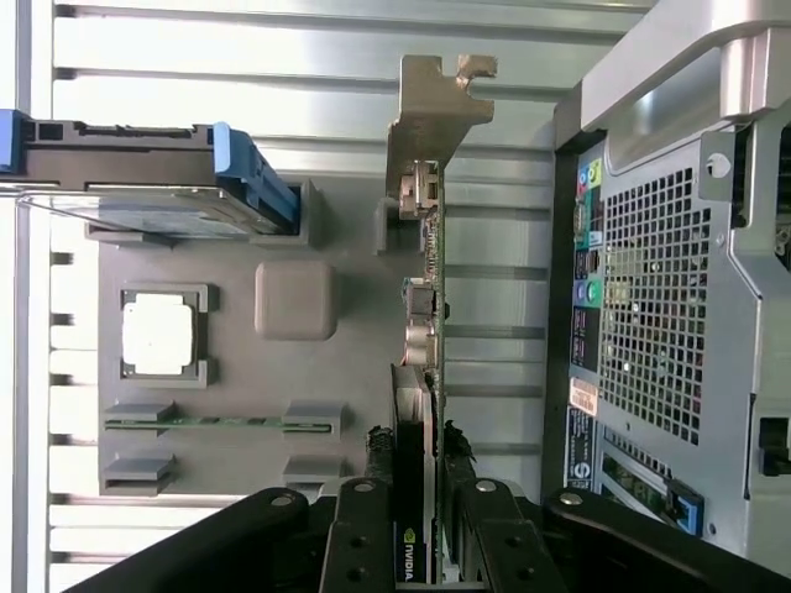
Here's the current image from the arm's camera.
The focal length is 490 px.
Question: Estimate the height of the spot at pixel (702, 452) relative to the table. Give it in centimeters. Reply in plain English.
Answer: Measured up from the table, the spot at pixel (702, 452) is at 14.5 cm.

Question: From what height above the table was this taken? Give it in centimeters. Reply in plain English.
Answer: The lens's height over the table is 32.5 cm.

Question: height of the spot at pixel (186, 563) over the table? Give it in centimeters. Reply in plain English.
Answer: Measured up from the table, the spot at pixel (186, 563) is at 24.7 cm.

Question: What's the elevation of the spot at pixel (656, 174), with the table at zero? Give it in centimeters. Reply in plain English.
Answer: The spot at pixel (656, 174) is 10.5 cm above the table.

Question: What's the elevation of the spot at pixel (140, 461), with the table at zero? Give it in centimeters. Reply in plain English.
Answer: The spot at pixel (140, 461) is 1.7 cm above the table.

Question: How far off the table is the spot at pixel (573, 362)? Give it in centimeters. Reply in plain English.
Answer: Measured up from the table, the spot at pixel (573, 362) is at 2.2 cm.

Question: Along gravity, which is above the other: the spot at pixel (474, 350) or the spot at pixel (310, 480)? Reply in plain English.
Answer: Of the spot at pixel (474, 350) and the spot at pixel (310, 480), the spot at pixel (310, 480) is higher.

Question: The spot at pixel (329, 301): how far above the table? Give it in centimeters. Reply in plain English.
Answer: The spot at pixel (329, 301) is 14.6 cm above the table.

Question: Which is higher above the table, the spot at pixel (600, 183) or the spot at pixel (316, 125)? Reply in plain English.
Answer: Of the spot at pixel (600, 183) and the spot at pixel (316, 125), the spot at pixel (600, 183) is higher.

